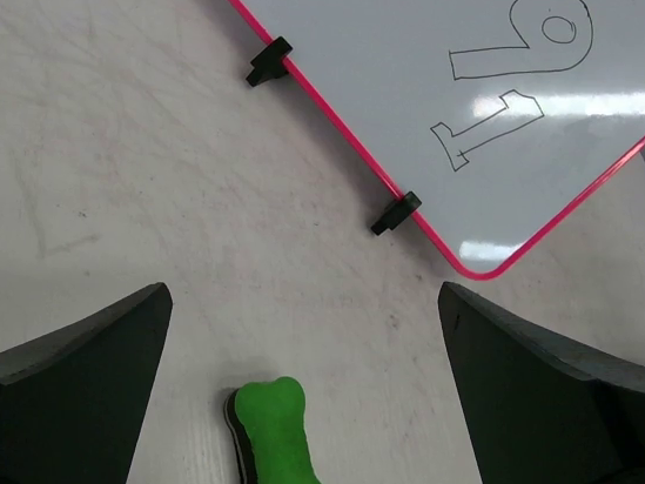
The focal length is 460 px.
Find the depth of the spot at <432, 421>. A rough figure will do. Around 12 inches.
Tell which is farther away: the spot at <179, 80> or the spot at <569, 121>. The spot at <569, 121>.
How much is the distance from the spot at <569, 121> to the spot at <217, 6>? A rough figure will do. Around 11 inches.
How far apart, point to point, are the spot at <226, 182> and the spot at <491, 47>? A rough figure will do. Around 9 inches.
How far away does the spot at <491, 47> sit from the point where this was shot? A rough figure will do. Around 14 inches.
